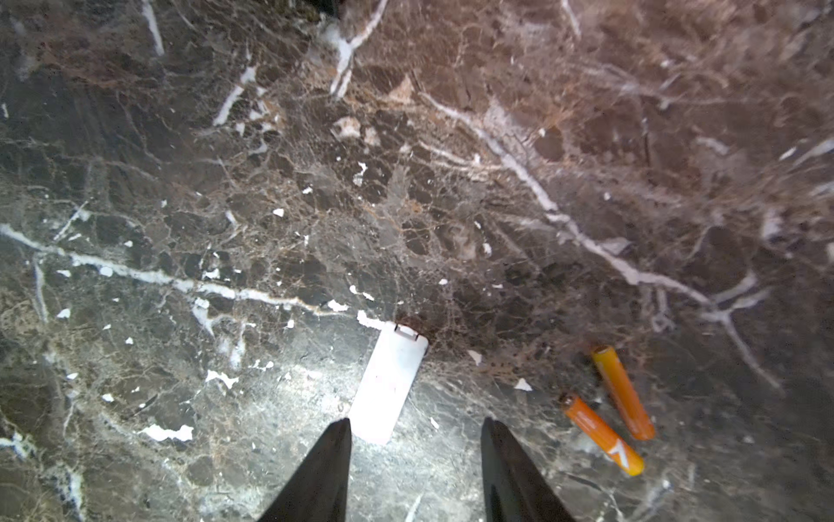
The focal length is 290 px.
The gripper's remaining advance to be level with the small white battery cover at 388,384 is 50 millimetres.
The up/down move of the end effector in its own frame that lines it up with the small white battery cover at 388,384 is 31 millimetres down.
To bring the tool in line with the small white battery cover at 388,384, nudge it left.
